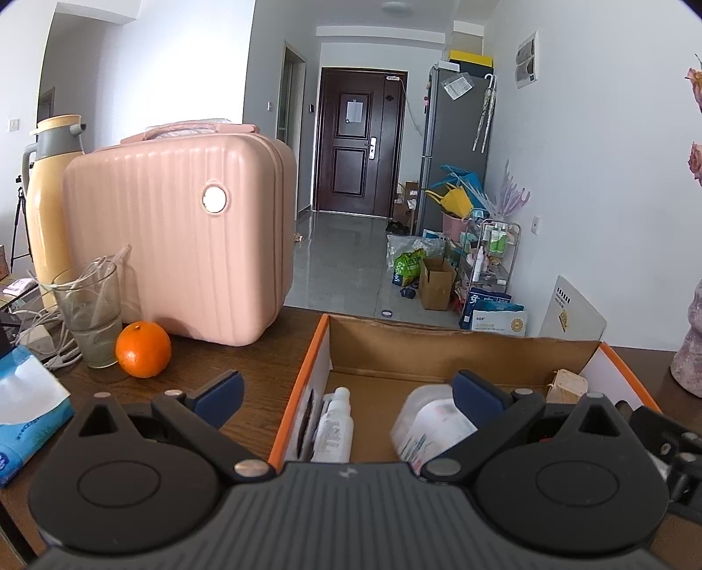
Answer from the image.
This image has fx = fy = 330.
What's the depth of the spot at [486, 459] in this frame?
Options: 0.03 m | 0.23 m | 0.12 m | 0.06 m
0.06 m
How far does the camera sit from the spot at [270, 437]?
Options: 0.46 m | 0.26 m
0.26 m
In this picture, how far from the camera is the spot at [478, 409]?
Options: 0.06 m | 0.37 m | 0.11 m | 0.20 m
0.11 m
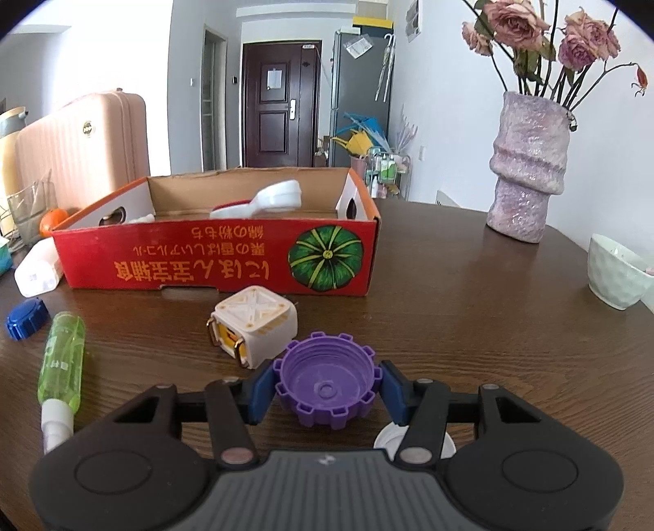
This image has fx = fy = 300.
What's the depth of the spot at [115, 402] in this frame?
Options: 0.05 m | 0.08 m | 0.15 m
0.15 m
How far does the camera sit from the spot at [405, 214]?
Options: 0.47 m | 0.31 m | 0.20 m
0.47 m
In this picture, how far from the camera is the spot at [332, 360]?
Options: 0.27 m | 0.14 m
0.14 m
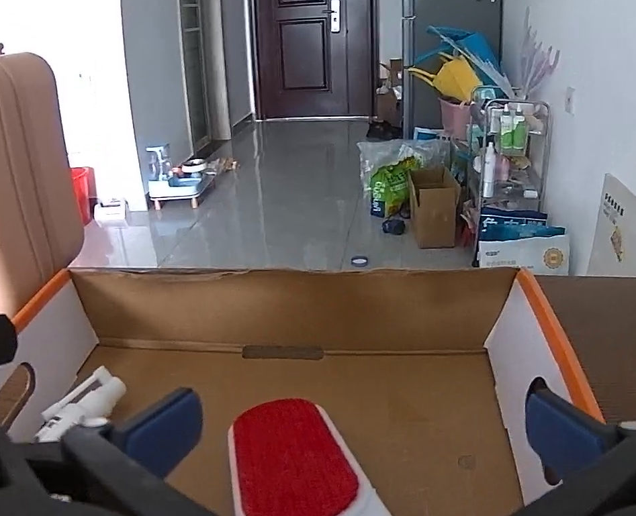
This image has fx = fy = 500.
What's the depth of the spot at [232, 315] in this frame?
Options: 1.05 m | 0.60 m | 0.34 m
0.34 m
How far does the camera sit from the spot at [250, 139]?
Options: 0.82 m | 1.41 m | 2.41 m | 4.12 m
4.12 m
In this picture, how far from the camera is the spot at [461, 113]?
Options: 3.96 m | 2.26 m
2.26 m
